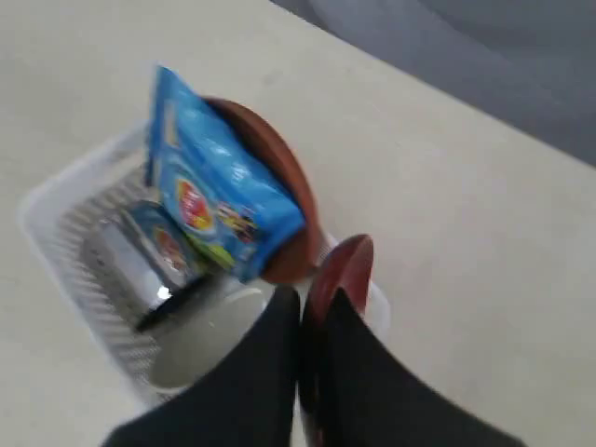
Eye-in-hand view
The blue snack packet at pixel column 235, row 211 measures 11.5 cm across.
